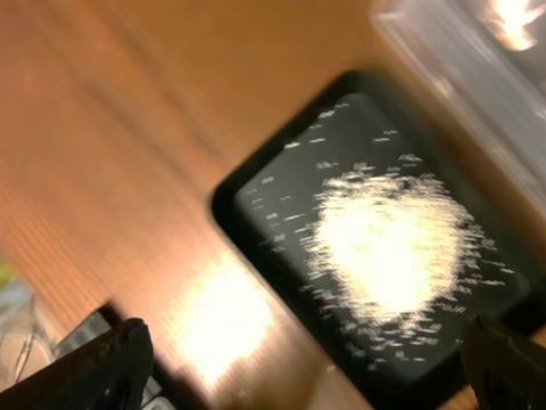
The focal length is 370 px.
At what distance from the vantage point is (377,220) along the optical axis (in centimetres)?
34.2

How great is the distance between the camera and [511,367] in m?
0.071

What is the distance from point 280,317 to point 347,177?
153mm

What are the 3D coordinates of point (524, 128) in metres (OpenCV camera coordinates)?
(0.228, -0.069, 0.313)

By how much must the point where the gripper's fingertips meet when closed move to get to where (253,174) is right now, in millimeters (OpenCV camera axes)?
(-26, -63, 266)

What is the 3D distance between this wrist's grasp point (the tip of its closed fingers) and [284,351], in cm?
29.5

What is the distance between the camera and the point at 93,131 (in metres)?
0.398

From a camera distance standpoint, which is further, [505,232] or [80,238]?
[80,238]

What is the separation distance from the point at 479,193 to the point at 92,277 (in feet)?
1.306

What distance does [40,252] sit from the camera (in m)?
0.416

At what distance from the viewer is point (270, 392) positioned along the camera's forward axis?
373 millimetres

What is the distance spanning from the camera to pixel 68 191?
1.333 feet

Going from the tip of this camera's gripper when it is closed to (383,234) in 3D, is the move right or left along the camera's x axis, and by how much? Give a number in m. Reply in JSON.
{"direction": "right", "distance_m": 0.098}

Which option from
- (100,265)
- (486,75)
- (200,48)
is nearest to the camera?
(486,75)

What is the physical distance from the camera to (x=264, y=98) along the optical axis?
0.361 meters

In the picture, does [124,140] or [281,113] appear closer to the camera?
[281,113]

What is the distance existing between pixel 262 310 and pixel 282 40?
26.5 centimetres

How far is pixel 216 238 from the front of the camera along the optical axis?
0.377 meters

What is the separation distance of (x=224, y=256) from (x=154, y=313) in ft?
0.322

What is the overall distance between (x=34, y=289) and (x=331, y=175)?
0.342m

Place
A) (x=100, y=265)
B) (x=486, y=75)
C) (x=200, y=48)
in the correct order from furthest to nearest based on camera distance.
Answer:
(x=100, y=265)
(x=200, y=48)
(x=486, y=75)

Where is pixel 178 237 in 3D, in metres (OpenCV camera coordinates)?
(-0.095, 0.033, 0.385)

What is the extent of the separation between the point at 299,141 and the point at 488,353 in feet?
0.955

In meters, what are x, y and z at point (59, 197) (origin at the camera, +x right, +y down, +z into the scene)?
(-0.225, -0.008, 0.409)

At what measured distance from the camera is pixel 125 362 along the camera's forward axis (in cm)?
8.8

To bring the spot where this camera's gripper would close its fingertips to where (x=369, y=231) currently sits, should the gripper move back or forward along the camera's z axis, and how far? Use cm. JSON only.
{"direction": "forward", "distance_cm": 24.9}
